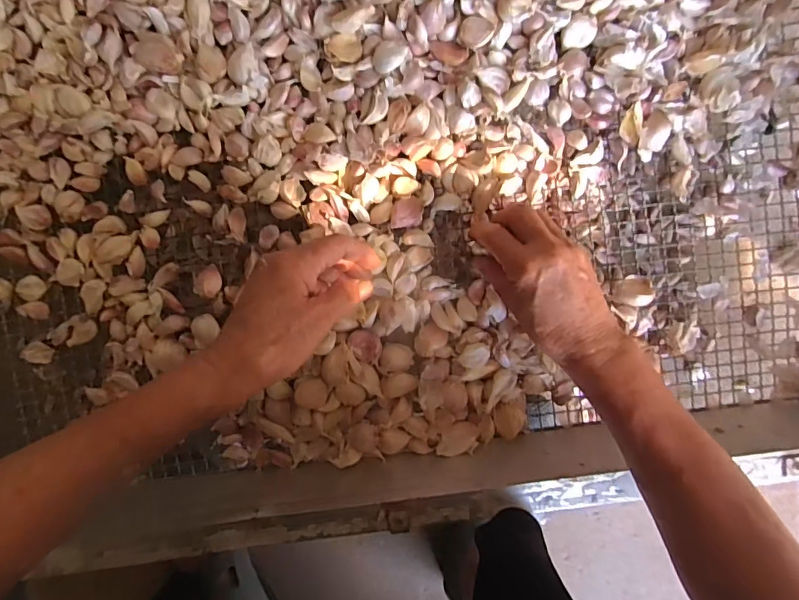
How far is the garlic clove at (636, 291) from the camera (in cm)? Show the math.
Edges: (611, 294), (655, 294)
Actual size ~ 4.1 cm
Size in the image = 655 - 611 = 44 px
Focal length ~ 470 px
Depth = focal length * actual size / size in the image = 470 * 4.1 / 44 = 43.8 cm
